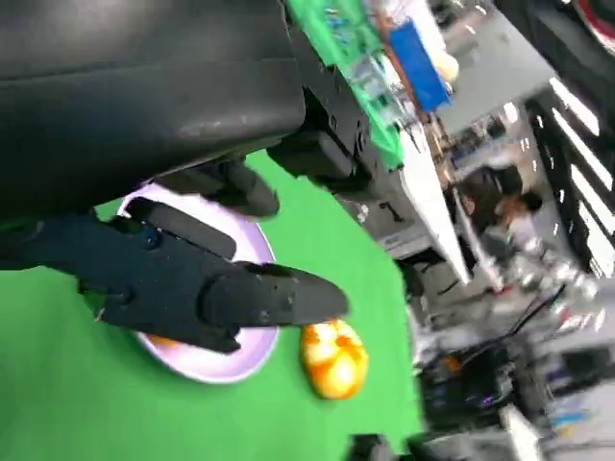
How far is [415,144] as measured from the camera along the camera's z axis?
156.6 cm

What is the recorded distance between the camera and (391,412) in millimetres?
580

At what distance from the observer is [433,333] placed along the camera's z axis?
2.688 metres

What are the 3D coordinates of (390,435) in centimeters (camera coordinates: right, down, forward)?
(11.3, 29.7, 54.6)

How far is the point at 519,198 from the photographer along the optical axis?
2.599 metres

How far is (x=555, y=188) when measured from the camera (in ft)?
16.515

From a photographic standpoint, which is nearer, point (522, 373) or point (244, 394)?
point (244, 394)

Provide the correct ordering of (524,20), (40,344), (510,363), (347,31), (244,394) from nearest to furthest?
(40,344)
(244,394)
(347,31)
(510,363)
(524,20)

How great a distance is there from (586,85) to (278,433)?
5.886 meters

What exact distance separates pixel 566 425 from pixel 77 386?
2.953m

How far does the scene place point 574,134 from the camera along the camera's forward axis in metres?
5.038

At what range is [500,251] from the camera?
2.363 meters

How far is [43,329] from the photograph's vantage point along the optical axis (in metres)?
0.233

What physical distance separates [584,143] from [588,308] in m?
3.734

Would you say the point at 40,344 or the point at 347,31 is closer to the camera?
the point at 40,344

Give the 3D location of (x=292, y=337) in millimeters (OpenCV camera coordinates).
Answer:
(-24, 126, 452)

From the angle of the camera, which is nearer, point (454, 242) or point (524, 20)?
point (454, 242)

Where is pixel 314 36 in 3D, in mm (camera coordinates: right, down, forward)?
(4, -417, 798)

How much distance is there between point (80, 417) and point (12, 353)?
55 millimetres

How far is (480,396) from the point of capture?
2.374 m

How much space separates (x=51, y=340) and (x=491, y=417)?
264.5 cm

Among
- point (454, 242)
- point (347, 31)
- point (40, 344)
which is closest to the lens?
point (40, 344)

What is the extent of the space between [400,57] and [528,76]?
20.24 inches
